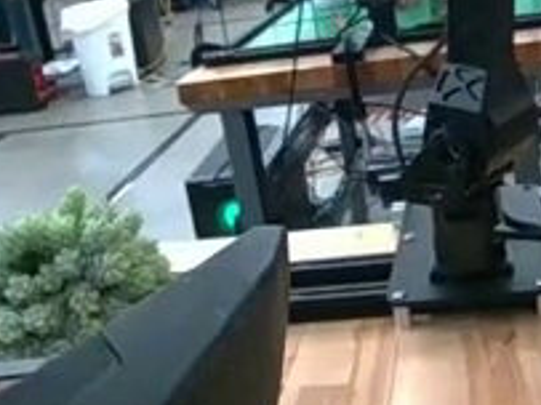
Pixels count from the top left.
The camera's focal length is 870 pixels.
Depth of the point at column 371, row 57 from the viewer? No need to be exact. 167 centimetres
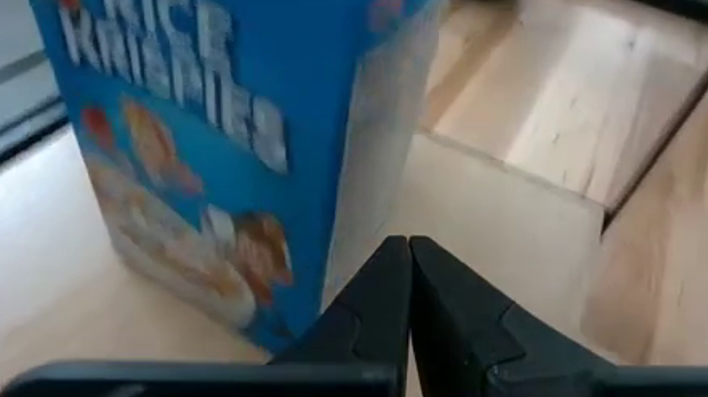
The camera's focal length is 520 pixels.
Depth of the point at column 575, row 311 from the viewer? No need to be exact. 17 centimetres
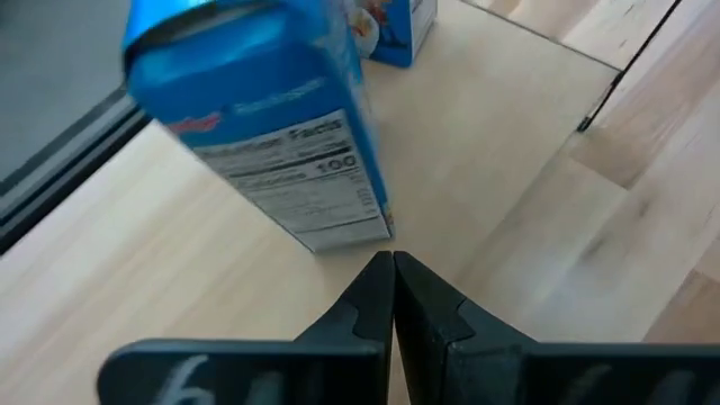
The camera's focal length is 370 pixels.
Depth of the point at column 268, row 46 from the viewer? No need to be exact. 6 centimetres
